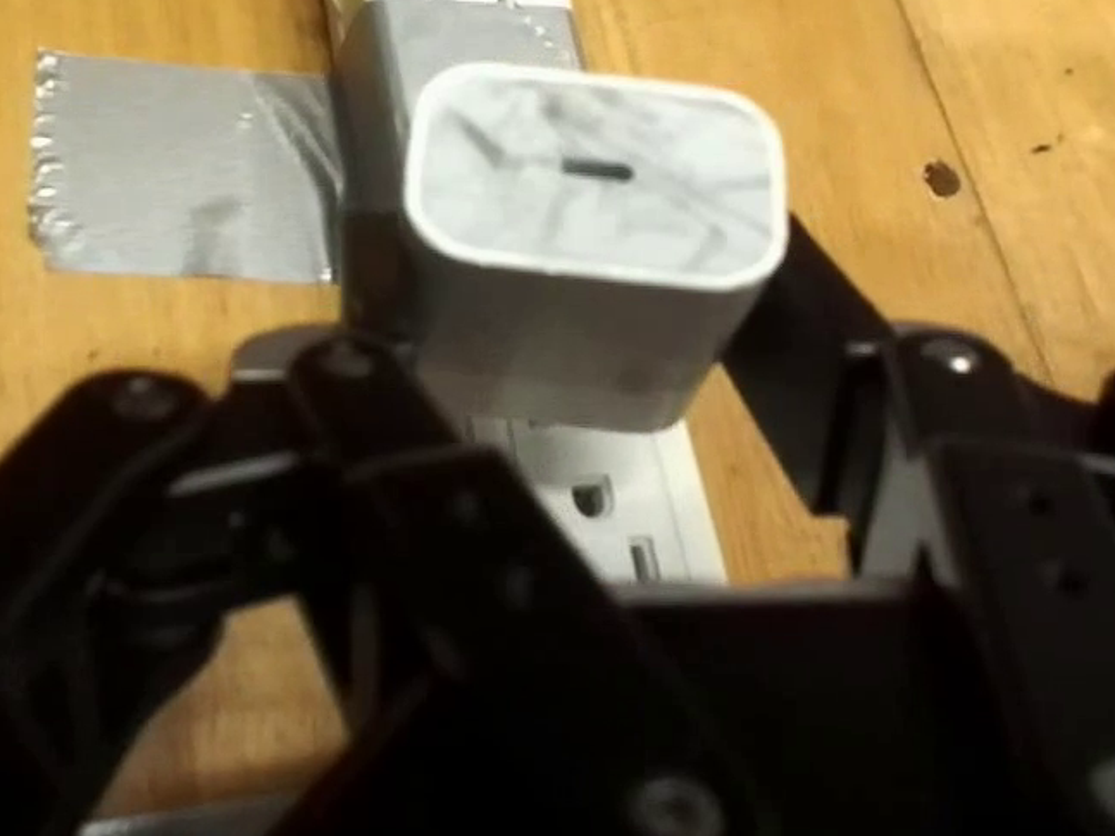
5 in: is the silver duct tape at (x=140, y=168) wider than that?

nope

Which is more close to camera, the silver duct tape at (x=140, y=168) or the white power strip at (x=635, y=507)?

the white power strip

